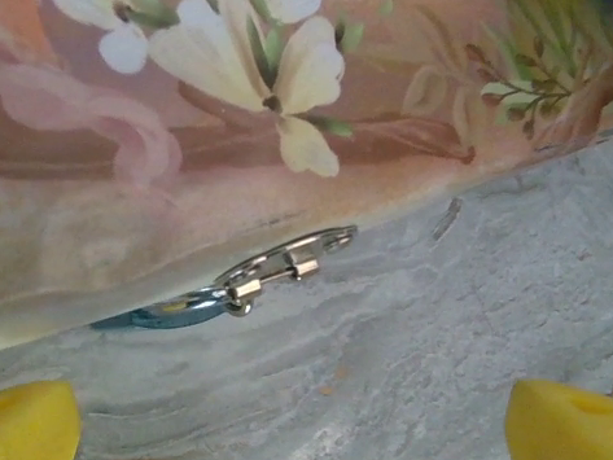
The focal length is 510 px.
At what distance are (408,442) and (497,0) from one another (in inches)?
5.36

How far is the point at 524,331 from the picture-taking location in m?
0.213

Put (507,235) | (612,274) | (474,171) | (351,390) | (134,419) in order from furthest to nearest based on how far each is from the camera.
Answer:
1. (612,274)
2. (507,235)
3. (351,390)
4. (134,419)
5. (474,171)

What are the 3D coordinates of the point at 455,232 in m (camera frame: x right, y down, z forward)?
(0.058, 0.001, 0.202)

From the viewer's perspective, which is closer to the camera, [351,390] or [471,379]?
[351,390]

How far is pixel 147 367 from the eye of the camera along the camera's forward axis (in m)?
0.130

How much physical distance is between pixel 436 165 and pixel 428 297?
12.0 centimetres

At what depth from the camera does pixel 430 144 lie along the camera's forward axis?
7.6cm

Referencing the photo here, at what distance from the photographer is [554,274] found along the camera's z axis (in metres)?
0.232

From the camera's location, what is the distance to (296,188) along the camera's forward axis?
0.062 metres

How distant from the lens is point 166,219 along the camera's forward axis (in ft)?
0.169

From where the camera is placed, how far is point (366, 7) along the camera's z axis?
0.247 ft

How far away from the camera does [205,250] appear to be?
0.054 m

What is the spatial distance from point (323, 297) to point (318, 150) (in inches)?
4.08

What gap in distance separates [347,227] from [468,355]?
0.470 feet

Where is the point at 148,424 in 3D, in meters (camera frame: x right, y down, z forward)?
(-0.040, 0.049, 0.128)

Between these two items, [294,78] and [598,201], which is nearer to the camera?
[294,78]
